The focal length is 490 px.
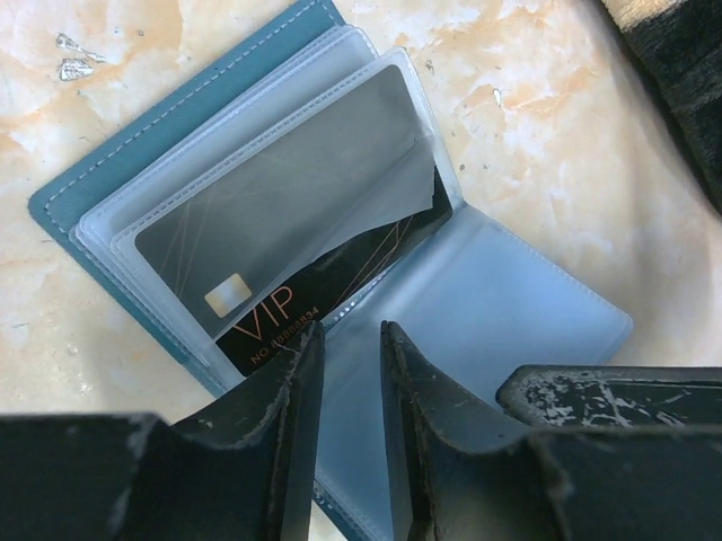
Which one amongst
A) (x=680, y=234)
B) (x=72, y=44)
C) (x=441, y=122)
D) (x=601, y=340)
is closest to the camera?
(x=72, y=44)

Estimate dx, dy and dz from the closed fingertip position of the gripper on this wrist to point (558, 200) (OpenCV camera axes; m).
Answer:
(0.078, -0.046, 0.035)

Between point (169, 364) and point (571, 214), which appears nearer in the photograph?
point (169, 364)

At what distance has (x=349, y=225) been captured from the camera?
14.2 cm

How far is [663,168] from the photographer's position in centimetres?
20.6

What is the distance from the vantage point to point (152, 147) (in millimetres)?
128

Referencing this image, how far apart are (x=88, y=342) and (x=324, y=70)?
0.328 feet

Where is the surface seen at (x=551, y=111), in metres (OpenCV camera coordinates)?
(0.070, -0.059, 0.181)

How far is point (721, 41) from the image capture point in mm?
174

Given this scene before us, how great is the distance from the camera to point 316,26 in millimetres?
145

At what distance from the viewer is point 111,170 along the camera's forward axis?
0.408ft

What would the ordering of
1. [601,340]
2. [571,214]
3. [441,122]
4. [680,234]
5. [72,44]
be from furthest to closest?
[680,234], [571,214], [441,122], [601,340], [72,44]

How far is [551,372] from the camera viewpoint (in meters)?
0.122

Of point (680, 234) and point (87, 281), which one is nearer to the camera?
point (87, 281)

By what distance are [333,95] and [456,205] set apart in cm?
5.5

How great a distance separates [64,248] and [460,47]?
137 millimetres

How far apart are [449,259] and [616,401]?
0.195 feet

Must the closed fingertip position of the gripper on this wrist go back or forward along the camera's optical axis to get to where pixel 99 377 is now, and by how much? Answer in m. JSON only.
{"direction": "back", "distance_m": 0.023}

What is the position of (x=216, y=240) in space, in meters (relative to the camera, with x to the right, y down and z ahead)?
(-0.039, -0.008, 0.129)

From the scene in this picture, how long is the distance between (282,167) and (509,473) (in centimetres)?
10.8

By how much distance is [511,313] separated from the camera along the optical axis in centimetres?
14.4

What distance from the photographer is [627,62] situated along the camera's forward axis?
0.641 ft

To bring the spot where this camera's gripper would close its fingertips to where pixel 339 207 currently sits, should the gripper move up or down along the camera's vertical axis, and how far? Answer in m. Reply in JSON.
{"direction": "up", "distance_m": 0.037}

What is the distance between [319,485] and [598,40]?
7.42 inches

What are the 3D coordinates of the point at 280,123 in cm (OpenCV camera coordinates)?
(-2.3, -4.1, 13.5)

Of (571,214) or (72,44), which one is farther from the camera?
(571,214)

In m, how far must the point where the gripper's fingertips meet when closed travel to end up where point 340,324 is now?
0.008
